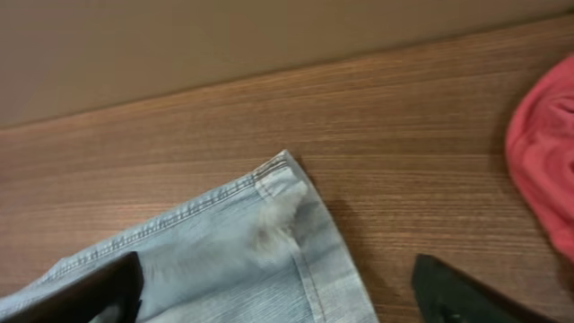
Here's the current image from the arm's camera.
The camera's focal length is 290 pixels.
which way does the denim near (246,260) need to move to get to the red garment near (541,129)? left or right?
A. left
B. right
B
In the photo, compared with the red garment near (541,129), is the denim near (246,260) down or up?
A. up
B. down
B
Would the gripper's fingertips stop short of the denim near (246,260) on a forward move of 4.2 cm?
A. Yes
B. No
A
